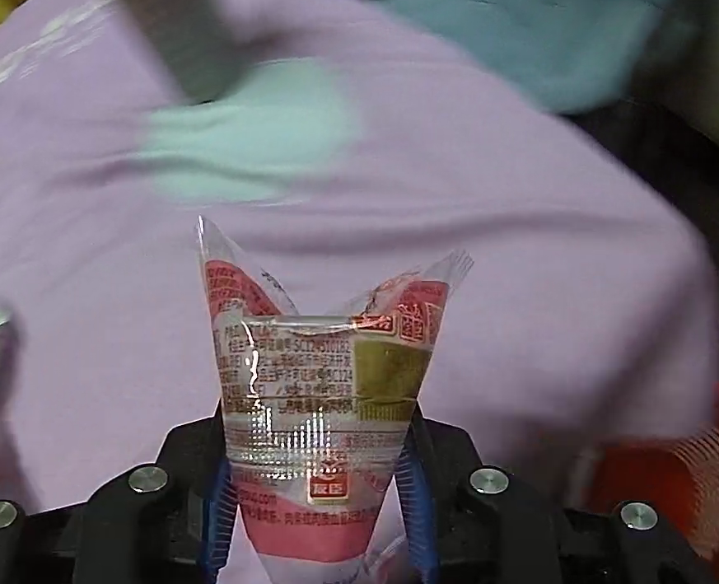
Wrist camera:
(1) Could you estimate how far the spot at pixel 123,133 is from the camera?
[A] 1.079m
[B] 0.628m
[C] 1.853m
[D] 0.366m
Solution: [D]
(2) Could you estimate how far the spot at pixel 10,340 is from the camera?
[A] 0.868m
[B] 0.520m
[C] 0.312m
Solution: [C]
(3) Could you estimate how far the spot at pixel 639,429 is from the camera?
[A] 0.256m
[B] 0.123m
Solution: [A]
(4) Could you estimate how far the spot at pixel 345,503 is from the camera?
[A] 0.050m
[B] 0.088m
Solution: [B]
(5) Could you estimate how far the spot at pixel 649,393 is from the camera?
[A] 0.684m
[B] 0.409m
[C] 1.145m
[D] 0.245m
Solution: [D]
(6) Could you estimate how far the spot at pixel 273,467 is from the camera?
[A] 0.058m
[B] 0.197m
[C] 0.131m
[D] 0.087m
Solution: [D]
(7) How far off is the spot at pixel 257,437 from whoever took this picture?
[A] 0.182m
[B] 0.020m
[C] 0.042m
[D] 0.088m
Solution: [D]
